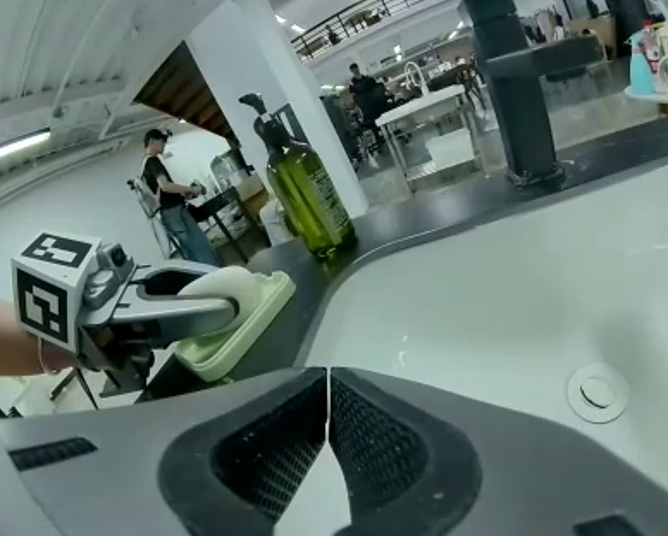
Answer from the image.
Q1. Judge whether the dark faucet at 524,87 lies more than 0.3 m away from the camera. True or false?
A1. false

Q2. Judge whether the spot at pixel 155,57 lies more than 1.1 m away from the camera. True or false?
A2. true

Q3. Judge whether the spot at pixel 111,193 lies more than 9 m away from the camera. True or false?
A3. false

